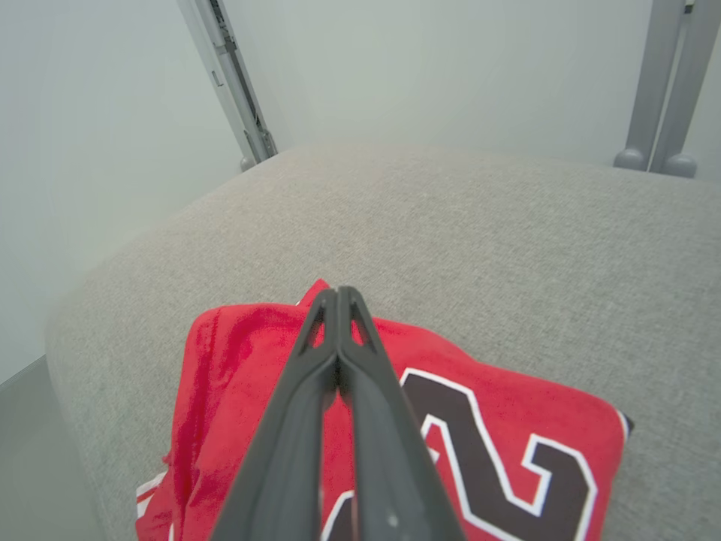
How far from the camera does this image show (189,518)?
15.0 centimetres

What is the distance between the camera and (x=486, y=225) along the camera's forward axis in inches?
12.47

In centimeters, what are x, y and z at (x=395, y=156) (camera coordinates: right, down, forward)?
(4.4, -14.5, 47.7)

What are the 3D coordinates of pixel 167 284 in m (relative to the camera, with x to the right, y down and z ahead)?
(-0.201, 0.015, 0.369)

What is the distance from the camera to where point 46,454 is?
0.654m

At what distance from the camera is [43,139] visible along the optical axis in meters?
0.677

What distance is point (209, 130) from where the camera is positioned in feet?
2.963

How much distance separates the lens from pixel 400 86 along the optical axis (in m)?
0.818

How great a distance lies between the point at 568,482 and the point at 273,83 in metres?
1.164

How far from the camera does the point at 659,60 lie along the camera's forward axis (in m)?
0.536

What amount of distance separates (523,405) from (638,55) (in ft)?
2.048

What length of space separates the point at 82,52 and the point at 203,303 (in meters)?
0.714

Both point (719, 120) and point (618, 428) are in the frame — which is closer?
point (618, 428)

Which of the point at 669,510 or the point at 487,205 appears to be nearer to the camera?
the point at 669,510

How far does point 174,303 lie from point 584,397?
32.7 centimetres

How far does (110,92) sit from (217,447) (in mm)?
863

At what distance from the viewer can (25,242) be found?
0.715m

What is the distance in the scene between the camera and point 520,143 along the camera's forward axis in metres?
0.731

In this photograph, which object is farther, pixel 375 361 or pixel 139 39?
pixel 139 39

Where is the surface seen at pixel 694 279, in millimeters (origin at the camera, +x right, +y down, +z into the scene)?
(199, 6, 234)

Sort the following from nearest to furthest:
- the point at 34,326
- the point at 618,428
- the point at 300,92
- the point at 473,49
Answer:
the point at 618,428
the point at 473,49
the point at 34,326
the point at 300,92

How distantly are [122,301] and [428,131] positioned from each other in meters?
0.710

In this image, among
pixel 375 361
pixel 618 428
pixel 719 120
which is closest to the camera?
pixel 375 361
